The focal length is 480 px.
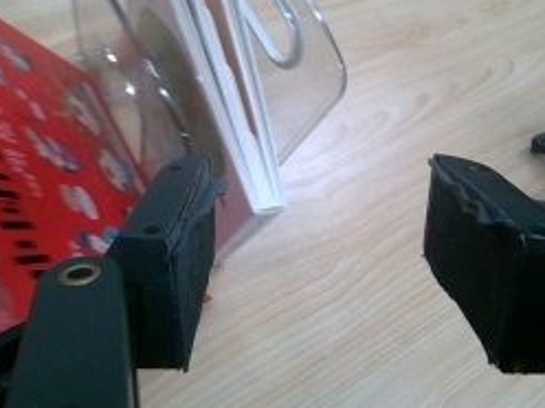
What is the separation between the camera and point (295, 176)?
36.3 centimetres

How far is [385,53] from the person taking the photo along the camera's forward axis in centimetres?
42.4

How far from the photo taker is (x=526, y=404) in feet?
1.186

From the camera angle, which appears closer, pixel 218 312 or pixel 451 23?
pixel 218 312

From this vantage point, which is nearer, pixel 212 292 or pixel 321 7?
pixel 212 292

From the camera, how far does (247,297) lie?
32.6 cm

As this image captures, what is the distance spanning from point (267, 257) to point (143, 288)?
0.264 metres

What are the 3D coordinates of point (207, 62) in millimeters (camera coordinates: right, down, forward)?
(-30, -66, 219)

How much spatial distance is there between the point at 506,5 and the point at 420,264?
12.22 inches

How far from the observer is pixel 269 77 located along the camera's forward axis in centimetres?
27.7

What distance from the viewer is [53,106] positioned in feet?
0.841

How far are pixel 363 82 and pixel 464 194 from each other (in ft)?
1.108

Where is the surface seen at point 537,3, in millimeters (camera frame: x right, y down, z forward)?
(288, -218, 504)

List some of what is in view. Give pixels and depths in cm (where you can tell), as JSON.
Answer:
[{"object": "clear plastic book holder", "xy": [293, 53]}, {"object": "thin white book", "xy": [220, 108], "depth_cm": 21.3}]

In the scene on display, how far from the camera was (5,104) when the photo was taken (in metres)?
0.215

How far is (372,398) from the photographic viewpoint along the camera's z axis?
331mm

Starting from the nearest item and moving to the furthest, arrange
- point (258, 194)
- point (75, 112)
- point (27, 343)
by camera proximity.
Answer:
point (27, 343) → point (258, 194) → point (75, 112)

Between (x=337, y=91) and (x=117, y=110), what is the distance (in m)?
0.173
